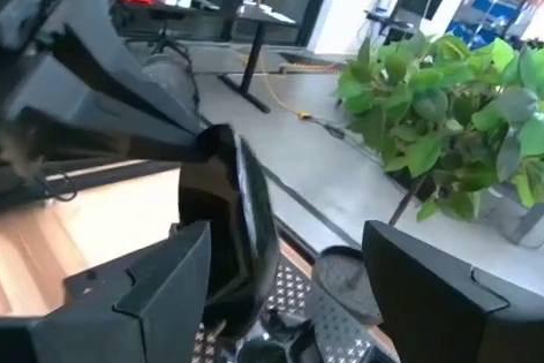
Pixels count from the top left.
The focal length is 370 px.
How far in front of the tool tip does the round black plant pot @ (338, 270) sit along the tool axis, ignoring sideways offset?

0.349 meters

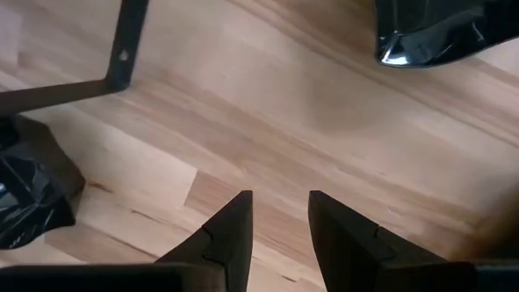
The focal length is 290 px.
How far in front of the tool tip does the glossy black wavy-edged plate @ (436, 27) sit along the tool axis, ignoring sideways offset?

0.059 meters

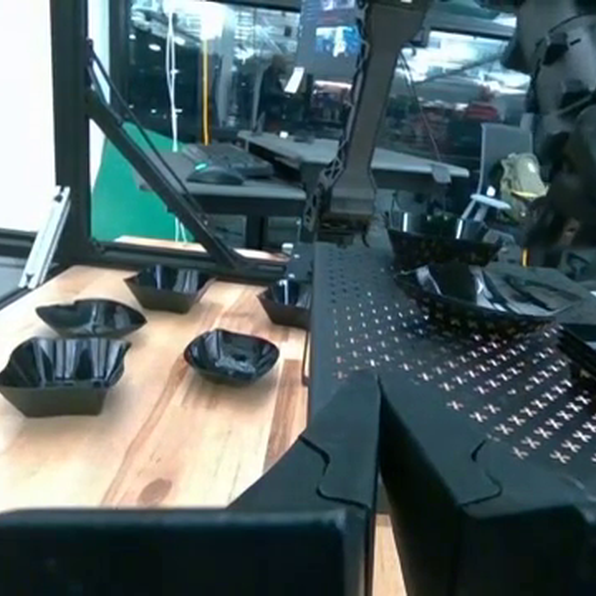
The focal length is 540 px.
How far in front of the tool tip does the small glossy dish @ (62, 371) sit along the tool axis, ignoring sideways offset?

0.301 meters

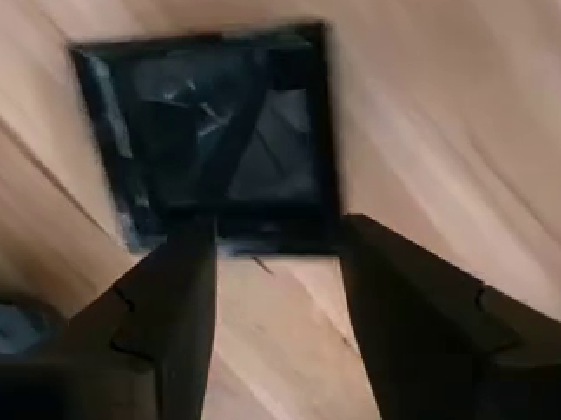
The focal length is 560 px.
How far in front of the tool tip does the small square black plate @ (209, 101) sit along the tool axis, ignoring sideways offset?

0.048 meters

